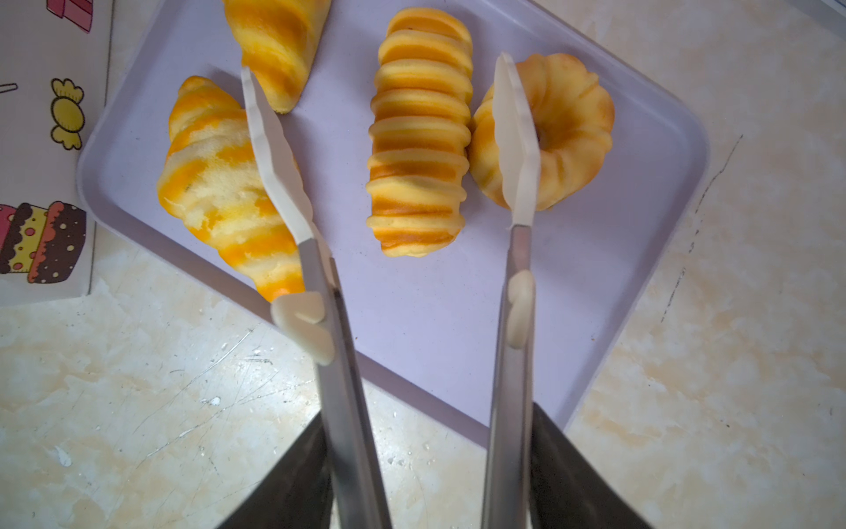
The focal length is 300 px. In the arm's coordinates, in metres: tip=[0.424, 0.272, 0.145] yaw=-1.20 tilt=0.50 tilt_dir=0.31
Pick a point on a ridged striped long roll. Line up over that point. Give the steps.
Ridged striped long roll: pixel (418, 164)
Where the gripper would land: (421, 339)
Gap right in the image ≈ -0.003 m
Gap up in the image ≈ 0.111 m
Image right, in the arm's axes = (cos(yaw), sin(yaw)) = (cos(-1.20), sin(-1.20)) = (0.362, -0.932)
Image up, in the arm's axes = (-sin(yaw), cos(yaw)) = (0.932, 0.362)
Move = gap right × image right + gap up × image up = -0.003 × (0.362, -0.932) + 0.111 × (0.932, 0.362) = (0.102, 0.043) m
Target = tip + move = (0.424, 0.272) + (0.102, 0.043) = (0.526, 0.315) m
Distance to move = √(0.102² + 0.043²) = 0.111 m
Lined up before the move (within 0.02 m)? 0.111 ≥ 0.02, so no
